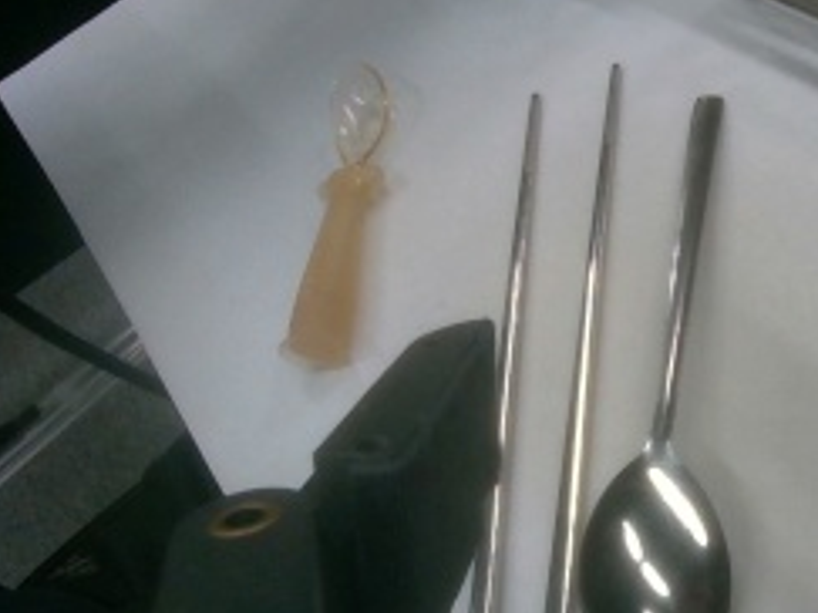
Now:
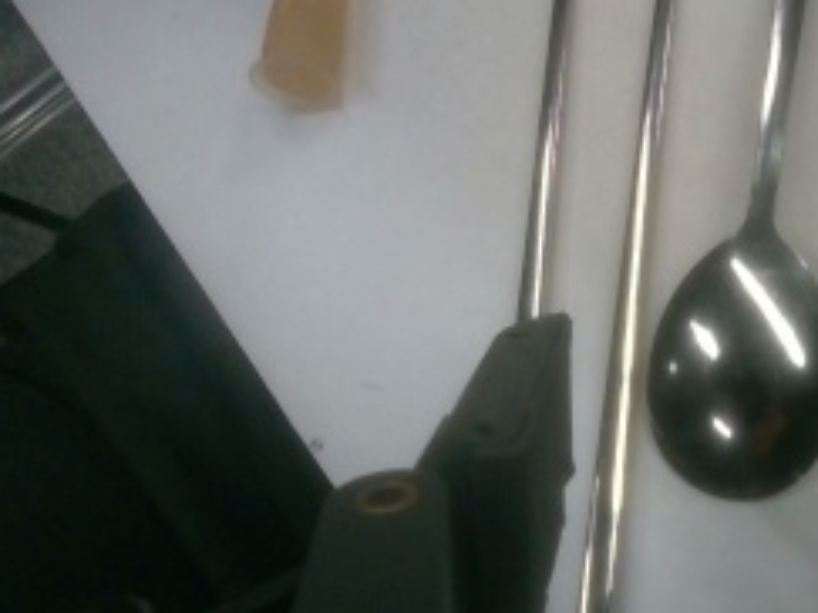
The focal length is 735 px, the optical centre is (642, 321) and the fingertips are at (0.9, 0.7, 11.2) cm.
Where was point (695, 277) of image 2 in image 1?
[618, 485]
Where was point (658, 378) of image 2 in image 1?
[589, 580]
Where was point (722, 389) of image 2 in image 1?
[645, 582]
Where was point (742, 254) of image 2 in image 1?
[657, 461]
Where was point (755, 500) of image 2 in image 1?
out of view
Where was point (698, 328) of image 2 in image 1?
[622, 531]
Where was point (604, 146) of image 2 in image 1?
[550, 381]
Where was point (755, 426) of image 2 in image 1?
out of view
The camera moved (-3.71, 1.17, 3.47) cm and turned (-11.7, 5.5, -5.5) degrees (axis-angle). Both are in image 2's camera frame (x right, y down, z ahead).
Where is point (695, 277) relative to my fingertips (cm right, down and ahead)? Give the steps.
In image 1: (618, 485)
Lens distortion: small
Without the rotation = (618, 485) rotated by (11.7, -5.5, 5.5) degrees = (540, 327)
Shift in x = 540 − 695 = -155 px
Pixels from centre = 540 − 642 = -102 px
Depth = (focal length × move right − pixels from centre × move ahead) ÷ shift = (735 × (-3.71) − (-102) × 3.47) ÷ (-155) = (-2726.85 − (-353.94)) ÷ (-155) = -2372.91 ÷ (-155) = 15.3 cm
Right of the camera = (x − centre x) × depth ÷ focal length = (695 − 642) × 15.3 ÷ 735 = 1.1 cm
Down from the camera = (y − centre y) × depth ÷ focal length = (277 − 321) × 15.3 ÷ 735 = -0.9 cm
Offset = (right, down, depth) − fingertips = (1.1, -0.9, 15.3) − (0.9, 0.7, 11.2) = (0.2, -1.6, 4.1) cm
Between the fingers? no
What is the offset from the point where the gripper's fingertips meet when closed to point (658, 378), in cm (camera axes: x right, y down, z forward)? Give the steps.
In image 1: (589, 580)
Lens distortion: small
Without the rotation = (589, 580) rotated by (11.7, -5.5, 5.5) degrees = (505, 414)
Shift in x = 505 − 658 = -153 px
Pixels from centre = 505 − 642 = -137 px
Depth = (focal length × move right − pixels from centre × move ahead) ÷ shift = (735 × (-3.71) − (-137) × 3.47) ÷ (-153) = (-2726.85 − (-475.39)) ÷ (-153) = -2251.46 ÷ (-153) = 14.7 cm
Right of the camera = (x − centre x) × depth ÷ focal length = (658 − 642) × 14.7 ÷ 735 = 0.3 cm
Down from the camera = (y − centre y) × depth ÷ focal length = (378 − 321) × 14.7 ÷ 735 = 1.1 cm
Offset = (right, down, depth) − fingertips = (0.3, 1.1, 14.7) − (0.9, 0.7, 11.2) = (-0.6, 0.4, 3.5) cm
Between the fingers? no
